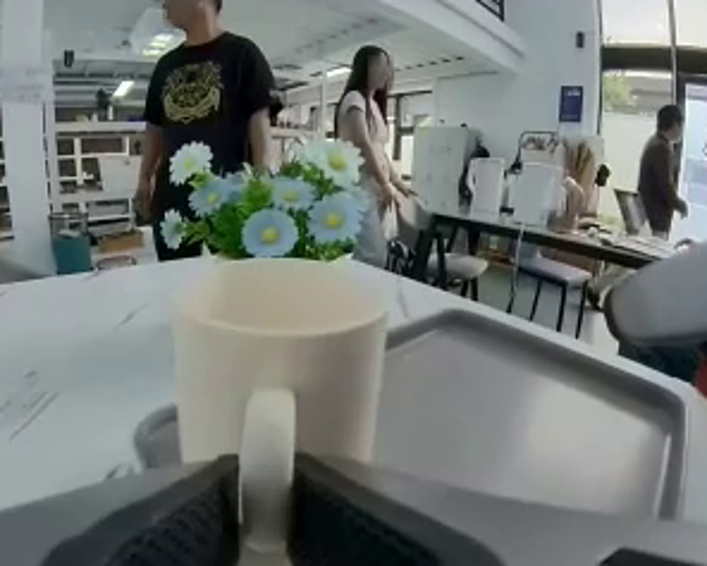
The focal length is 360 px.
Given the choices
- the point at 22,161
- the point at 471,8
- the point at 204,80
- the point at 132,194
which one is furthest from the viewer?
the point at 471,8

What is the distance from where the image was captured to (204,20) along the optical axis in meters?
0.951

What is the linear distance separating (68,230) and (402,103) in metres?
5.777

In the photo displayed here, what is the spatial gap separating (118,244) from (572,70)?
5.439 metres

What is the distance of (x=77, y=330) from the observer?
29.1cm

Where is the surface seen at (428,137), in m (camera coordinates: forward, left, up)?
(5.240, -1.158, 2.123)

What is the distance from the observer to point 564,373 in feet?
0.962

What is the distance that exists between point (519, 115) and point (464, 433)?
549.6 centimetres

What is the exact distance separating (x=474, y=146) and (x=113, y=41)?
494.2 cm

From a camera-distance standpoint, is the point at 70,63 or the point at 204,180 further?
the point at 70,63

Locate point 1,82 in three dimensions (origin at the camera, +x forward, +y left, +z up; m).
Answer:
(1.163, 1.752, 1.086)

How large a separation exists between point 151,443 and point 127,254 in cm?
229.6

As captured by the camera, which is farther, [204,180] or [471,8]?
[471,8]

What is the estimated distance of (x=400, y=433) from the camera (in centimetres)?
21.6

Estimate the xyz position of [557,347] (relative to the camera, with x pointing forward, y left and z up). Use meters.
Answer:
(0.304, -0.176, -0.054)

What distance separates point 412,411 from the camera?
0.238 m

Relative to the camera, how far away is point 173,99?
1.005 meters

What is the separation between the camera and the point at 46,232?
5.003 ft

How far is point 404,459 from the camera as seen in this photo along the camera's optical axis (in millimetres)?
196

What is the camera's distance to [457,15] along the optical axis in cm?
340.4

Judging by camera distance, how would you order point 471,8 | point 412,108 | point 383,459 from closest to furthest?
point 383,459
point 471,8
point 412,108

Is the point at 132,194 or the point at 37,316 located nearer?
the point at 37,316

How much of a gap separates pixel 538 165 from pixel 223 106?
4.126 ft
